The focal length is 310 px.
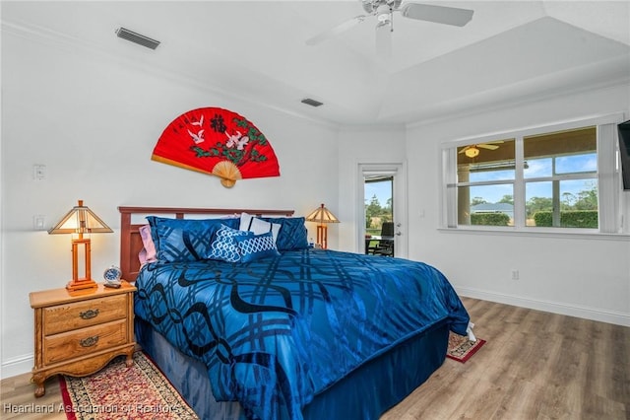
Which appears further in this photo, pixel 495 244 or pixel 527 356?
pixel 495 244

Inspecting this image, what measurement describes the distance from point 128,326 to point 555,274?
14.7 ft

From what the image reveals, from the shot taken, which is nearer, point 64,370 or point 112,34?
point 64,370

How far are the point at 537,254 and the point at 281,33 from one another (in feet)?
12.9

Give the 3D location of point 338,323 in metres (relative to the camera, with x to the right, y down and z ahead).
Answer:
(0.12, 0.59, 1.60)

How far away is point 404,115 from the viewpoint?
4.58 metres

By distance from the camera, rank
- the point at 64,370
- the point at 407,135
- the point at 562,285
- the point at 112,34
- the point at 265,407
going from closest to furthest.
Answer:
the point at 265,407 → the point at 64,370 → the point at 112,34 → the point at 562,285 → the point at 407,135

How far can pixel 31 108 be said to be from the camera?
7.89 ft

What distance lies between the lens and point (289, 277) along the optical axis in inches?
77.1

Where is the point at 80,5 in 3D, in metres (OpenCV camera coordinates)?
(-1.68, -1.46, 2.22)

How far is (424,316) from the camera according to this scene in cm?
215

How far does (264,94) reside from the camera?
148 inches

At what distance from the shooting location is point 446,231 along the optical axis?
4633mm

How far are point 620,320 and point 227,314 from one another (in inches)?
162

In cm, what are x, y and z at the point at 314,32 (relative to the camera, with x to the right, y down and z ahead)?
(0, -179, 313)

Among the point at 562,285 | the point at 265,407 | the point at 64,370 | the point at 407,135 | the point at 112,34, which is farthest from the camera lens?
the point at 407,135

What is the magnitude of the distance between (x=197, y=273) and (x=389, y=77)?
3.46m

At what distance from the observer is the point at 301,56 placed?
3312 mm

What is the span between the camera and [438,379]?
2205 millimetres

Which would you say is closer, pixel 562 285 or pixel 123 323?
pixel 123 323

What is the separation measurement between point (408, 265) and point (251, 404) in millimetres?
1541

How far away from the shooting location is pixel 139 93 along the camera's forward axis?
297cm

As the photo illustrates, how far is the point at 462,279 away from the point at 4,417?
4733 millimetres
